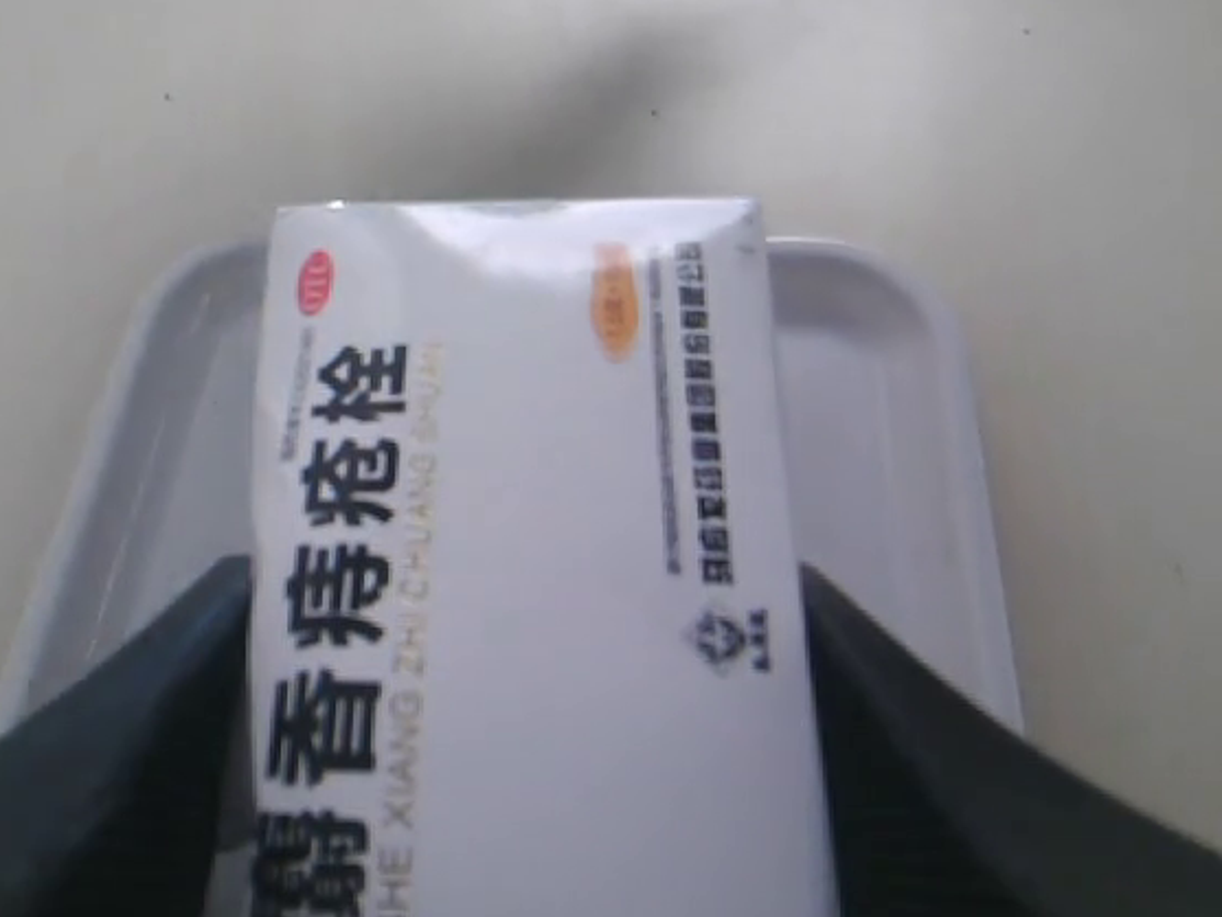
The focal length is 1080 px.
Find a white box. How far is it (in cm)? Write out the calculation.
Pixel: (532, 696)
Edge pixels: (260, 568), (793, 562)
Size in the image = √((793 - 260)² + (568 - 562)²) = 533 px
Real size ≈ 4.7 cm
Distance from the camera = focal length · real size / size in the image = 1080 · 4.7 / 533 = 9.5 cm
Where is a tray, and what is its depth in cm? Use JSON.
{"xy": [894, 518], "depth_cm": 22.7}
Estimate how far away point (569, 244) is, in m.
0.109
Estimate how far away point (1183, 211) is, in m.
0.262
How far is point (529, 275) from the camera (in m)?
0.107
